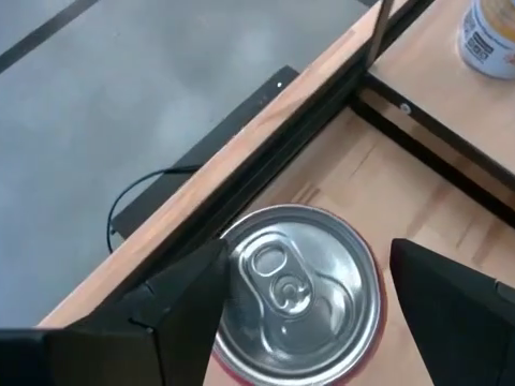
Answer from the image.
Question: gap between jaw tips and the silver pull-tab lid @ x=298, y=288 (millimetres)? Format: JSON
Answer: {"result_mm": 12}

